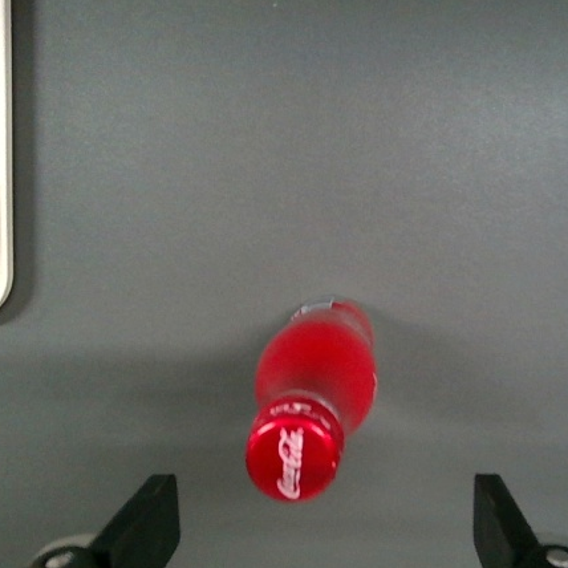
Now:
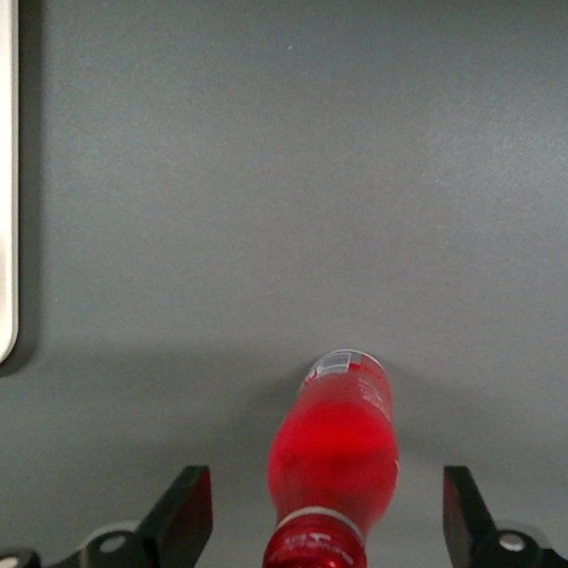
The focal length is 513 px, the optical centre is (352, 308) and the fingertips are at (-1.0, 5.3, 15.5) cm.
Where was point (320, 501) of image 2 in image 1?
[302, 387]
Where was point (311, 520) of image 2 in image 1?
[293, 397]
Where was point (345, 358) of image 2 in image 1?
[328, 299]
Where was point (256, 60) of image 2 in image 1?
[243, 17]
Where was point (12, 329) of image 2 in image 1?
[7, 278]
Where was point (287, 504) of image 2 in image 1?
[273, 394]
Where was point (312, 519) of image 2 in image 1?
[294, 396]
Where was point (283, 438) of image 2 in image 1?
[270, 352]
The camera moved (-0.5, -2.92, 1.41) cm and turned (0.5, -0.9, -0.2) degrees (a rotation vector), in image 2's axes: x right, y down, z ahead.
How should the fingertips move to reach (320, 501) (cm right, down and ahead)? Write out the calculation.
Same point in image 1: (302, 387)
Lens distortion: small
Without the rotation = (302, 387) rotated by (-0.5, 0.9, 0.2) degrees = (310, 391)
Parallax in y = 391 − 501 = -110 px
Pixels from centre = 391 − 308 = 83 px
Depth = (focal length × move down − pixels from centre × move ahead) / parallax = (513 × (-2.92) − 83 × 1.41) / (-110) = (-1497.96 − 117.03) / (-110) = -1614.99 / (-110) = 14.7 cm
Right of the camera = (x − centre x) × depth / focal length = (320 − 352) × 14.7 / 513 = -0.9 cm
Down from the camera = (y − centre y) × depth / focal length = (501 − 308) × 14.7 / 513 = 5.5 cm
From the fingertips = (right, down, depth) − fingertips = (-0.9, 5.5, 14.7) − (-1.0, 5.3, 15.5) = (0.1, 0.2, -0.8) cm
Between the fingers? yes
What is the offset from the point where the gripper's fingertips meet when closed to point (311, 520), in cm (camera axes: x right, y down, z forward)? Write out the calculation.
Same point in image 1: (293, 397)
Lens distortion: small
Without the rotation = (293, 397) rotated by (-0.5, 0.9, 0.2) degrees = (301, 401)
Parallax in y = 401 − 520 = -119 px
Pixels from centre = 401 − 308 = 93 px
Depth = (focal length × move down − pixels from centre × move ahead) / parallax = (513 × (-2.92) − 93 × 1.41) / (-119) = (-1497.96 − 131.13) / (-119) = -1629.09 / (-119) = 13.7 cm
Right of the camera = (x − centre x) × depth / focal length = (311 − 352) × 13.7 / 513 = -1.1 cm
Down from the camera = (y − centre y) × depth / focal length = (520 − 308) × 13.7 / 513 = 5.7 cm
From the fingertips = (right, down, depth) − fingertips = (-1.1, 5.7, 13.7) − (-1.0, 5.3, 15.5) = (-0.1, 0.4, -1.8) cm
Between the fingers? yes
